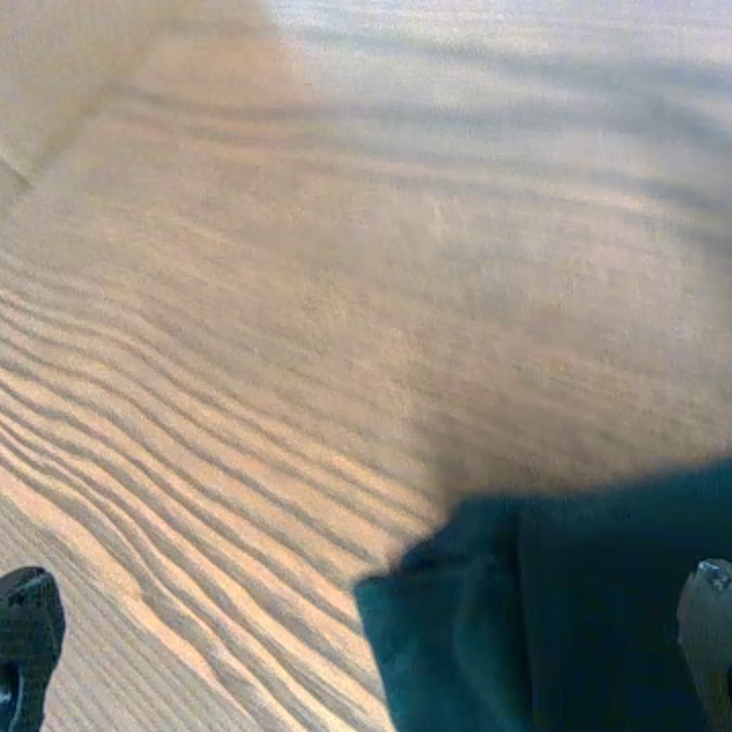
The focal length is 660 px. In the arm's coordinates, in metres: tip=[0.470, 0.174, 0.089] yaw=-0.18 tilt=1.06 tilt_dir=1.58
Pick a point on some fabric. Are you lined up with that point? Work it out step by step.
Fabric: at (520, 612)
Going straight down, the gripper lands at: (489, 687)
Gap right in the image ≈ 0.010 m
Gap up in the image ≈ 0.018 m
Image right, in the arm's axes = (cos(yaw), sin(yaw)) = (cos(-0.18), sin(-0.18)) = (0.984, -0.179)
Image up, in the arm's axes = (-sin(yaw), cos(yaw)) = (0.179, 0.984)
Move = gap right · image right + gap up · image up = 0.010 · (0.984, -0.179) + 0.018 · (0.179, 0.984) = (0.013, 0.016) m
Target = tip + move = (0.470, 0.174) + (0.013, 0.016) = (0.483, 0.190) m
Length of the move = √(0.013² + 0.016²) = 0.021 m
Lined up (within 0.02 m)? 0.021 ≥ 0.02, so no
